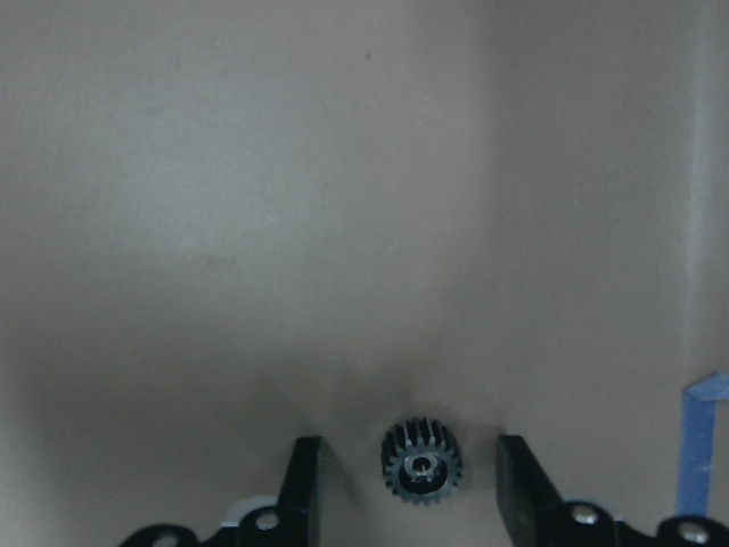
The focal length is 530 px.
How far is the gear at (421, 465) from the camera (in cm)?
14.7
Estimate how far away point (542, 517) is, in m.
0.12
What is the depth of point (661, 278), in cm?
14.2
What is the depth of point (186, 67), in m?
0.12
